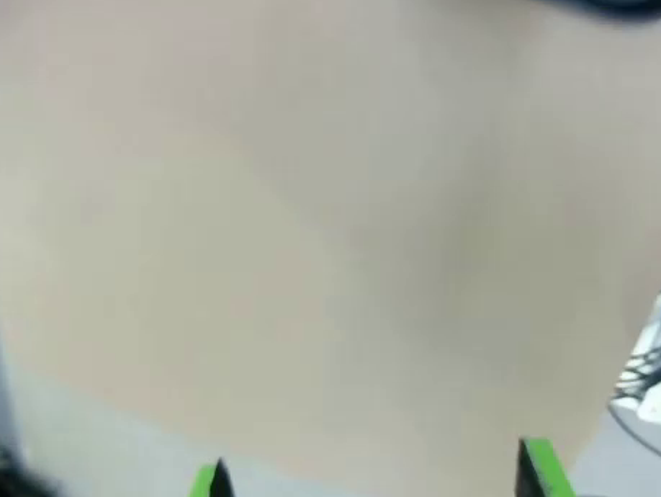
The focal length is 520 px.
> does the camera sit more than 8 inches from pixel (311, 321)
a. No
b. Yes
b. Yes
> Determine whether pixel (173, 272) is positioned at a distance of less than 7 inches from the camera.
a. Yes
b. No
b. No
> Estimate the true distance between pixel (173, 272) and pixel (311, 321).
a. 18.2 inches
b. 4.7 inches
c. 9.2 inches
b. 4.7 inches
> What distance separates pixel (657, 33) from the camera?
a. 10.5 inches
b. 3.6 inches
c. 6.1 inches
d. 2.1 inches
a. 10.5 inches
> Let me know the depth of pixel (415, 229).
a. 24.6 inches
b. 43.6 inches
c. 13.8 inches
c. 13.8 inches
